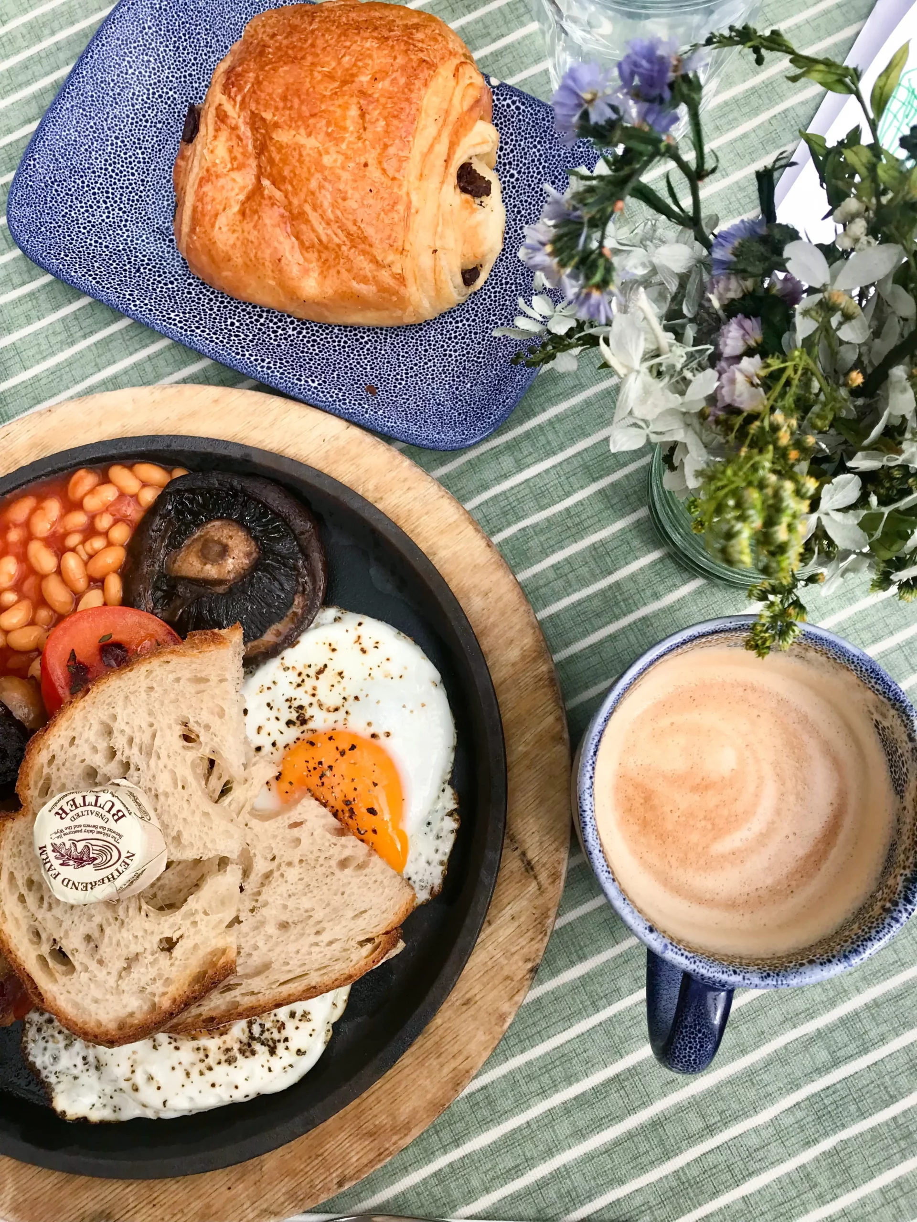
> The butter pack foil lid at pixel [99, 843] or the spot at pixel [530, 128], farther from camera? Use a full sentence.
Depth comparison of the butter pack foil lid at pixel [99, 843] and the spot at pixel [530, 128]: the farther is the spot at pixel [530, 128].
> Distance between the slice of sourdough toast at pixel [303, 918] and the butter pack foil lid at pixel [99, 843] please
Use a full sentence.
The estimated distance from the butter pack foil lid at pixel [99, 843] to the slice of sourdough toast at pixel [303, 918] is 66 mm.
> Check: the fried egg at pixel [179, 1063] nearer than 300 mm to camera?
Nope
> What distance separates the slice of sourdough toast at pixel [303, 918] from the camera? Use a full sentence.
From the look of it, the slice of sourdough toast at pixel [303, 918] is 384 mm from the camera.
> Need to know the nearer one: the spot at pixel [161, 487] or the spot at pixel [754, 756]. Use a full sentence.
In the comparison between the spot at pixel [161, 487] and the spot at pixel [754, 756], the closer to the camera is the spot at pixel [754, 756].
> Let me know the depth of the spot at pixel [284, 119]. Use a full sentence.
The distance from the camera to the spot at pixel [284, 119] is 395 mm.
